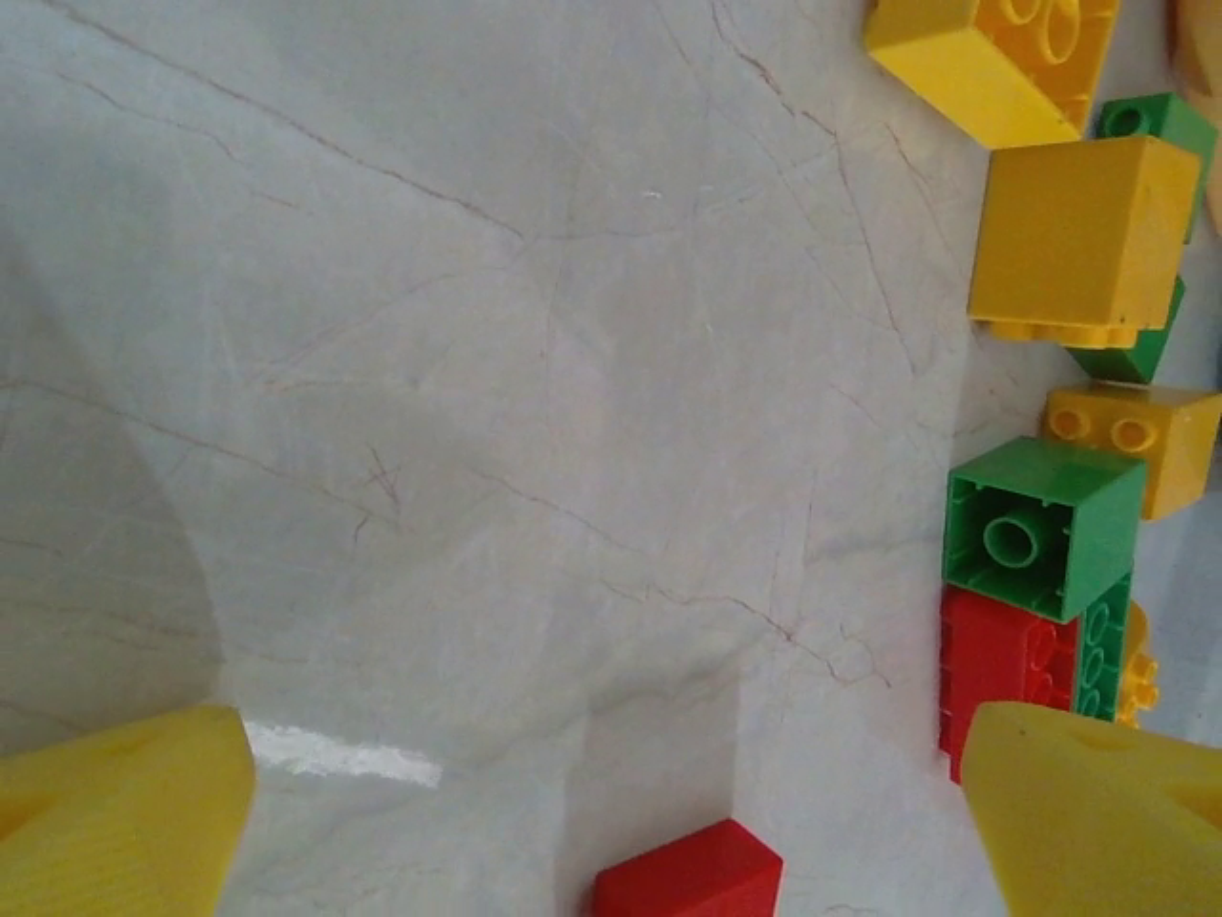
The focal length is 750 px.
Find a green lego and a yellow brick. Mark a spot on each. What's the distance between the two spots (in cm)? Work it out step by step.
Green lego: at (1041, 511), depth ≈ 18.2 cm
Yellow brick: at (1165, 428), depth ≈ 19.3 cm
Offset in the image plane ≈ 4.4 cm
Depth offset = 19.3 − 18.2 = 1.1 cm
Total distance = √(offset in the image plane² + depth offset²) = √(4.4² + 1.1²) = 4.5 cm
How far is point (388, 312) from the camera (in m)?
0.10
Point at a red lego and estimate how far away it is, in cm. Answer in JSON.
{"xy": [711, 874], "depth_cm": 14.9}
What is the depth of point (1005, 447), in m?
0.20
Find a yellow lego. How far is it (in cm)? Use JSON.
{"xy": [1007, 67], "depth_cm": 12.8}
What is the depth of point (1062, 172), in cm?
16.0
